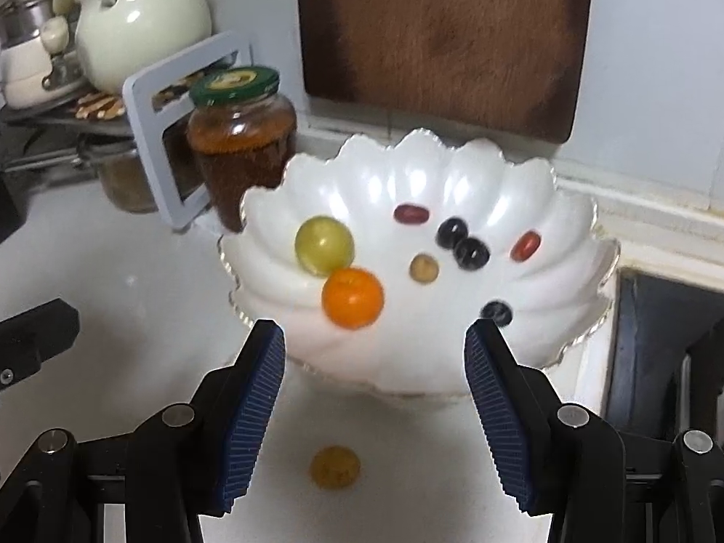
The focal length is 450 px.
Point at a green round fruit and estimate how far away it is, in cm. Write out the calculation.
Location: (323, 245)
Opposite edges: (296, 258), (350, 232)
Size in pixels = sqrt((350 - 296)**2 + (258 - 232)**2) = 60 px
Physical size ~ 4.8 cm
Depth = focal length * physical size / size in pixels = 450 * 4.8 / 60 = 36.0 cm
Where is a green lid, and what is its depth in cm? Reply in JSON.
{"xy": [236, 86], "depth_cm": 35.8}
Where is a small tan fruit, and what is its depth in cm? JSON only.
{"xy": [424, 269], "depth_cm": 34.3}
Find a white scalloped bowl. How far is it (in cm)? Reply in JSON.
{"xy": [555, 197], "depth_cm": 36.1}
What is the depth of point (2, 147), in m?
0.499
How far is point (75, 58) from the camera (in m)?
0.443
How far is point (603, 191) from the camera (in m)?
0.387
